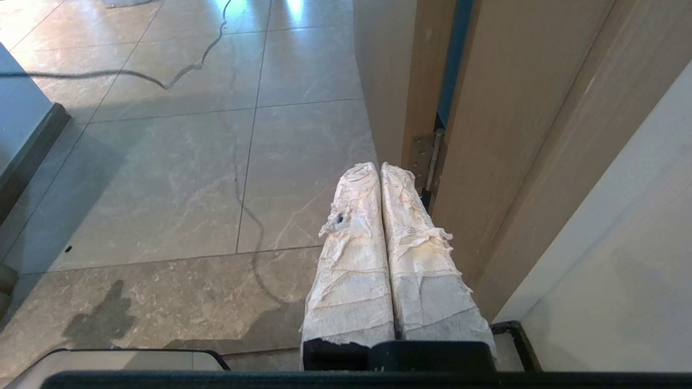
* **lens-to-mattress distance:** mattress not found
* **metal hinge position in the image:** (424, 157)
